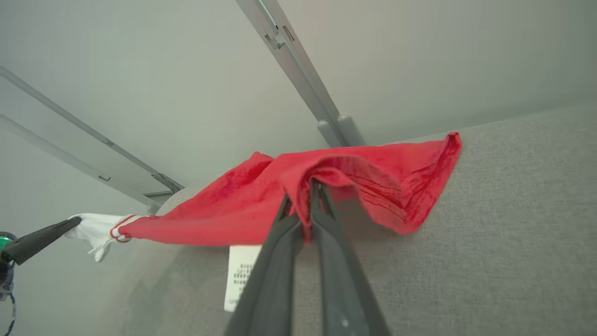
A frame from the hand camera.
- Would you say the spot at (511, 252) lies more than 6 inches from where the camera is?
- yes
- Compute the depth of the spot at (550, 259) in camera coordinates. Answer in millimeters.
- The spot at (550, 259) sits about 172 millimeters away.
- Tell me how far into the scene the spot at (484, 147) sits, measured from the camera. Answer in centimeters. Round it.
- Roughly 27 centimeters from the viewpoint.
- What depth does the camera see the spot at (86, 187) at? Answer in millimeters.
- The depth is 839 millimeters.
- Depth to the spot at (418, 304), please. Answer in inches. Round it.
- 8 inches, roughly.
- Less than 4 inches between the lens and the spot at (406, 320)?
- no
